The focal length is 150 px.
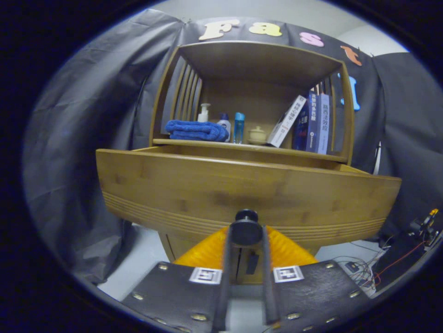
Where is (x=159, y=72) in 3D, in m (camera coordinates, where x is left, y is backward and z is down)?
(0.413, -0.695, -0.651)

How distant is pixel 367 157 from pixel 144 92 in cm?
146.4

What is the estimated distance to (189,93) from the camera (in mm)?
555

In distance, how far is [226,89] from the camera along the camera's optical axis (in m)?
0.672

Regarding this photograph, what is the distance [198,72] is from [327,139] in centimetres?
63.6

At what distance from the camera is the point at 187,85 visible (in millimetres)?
516

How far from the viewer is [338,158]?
1.013 feet

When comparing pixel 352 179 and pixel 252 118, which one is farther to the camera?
pixel 252 118

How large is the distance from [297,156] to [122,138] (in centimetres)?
83.0

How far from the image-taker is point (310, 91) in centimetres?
43.1

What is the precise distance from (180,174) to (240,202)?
7.4 cm

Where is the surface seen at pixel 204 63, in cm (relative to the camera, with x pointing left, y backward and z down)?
(9.1, -47.8, -48.2)

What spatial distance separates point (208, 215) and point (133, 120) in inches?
32.38

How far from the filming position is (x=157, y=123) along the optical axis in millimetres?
393

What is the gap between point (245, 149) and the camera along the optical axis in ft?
1.142

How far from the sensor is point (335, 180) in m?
0.141

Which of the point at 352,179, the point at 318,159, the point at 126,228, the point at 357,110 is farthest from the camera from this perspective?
the point at 126,228

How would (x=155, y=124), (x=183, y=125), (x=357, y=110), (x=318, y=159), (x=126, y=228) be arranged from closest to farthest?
(x=318, y=159), (x=155, y=124), (x=183, y=125), (x=357, y=110), (x=126, y=228)

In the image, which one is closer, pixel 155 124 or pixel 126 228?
pixel 155 124

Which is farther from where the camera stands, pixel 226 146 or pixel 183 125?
pixel 183 125

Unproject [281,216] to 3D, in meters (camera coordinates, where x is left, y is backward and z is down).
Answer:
(-0.068, -0.155, 0.066)

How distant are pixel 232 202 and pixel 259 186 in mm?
35

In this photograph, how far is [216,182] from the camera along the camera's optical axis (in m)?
0.160
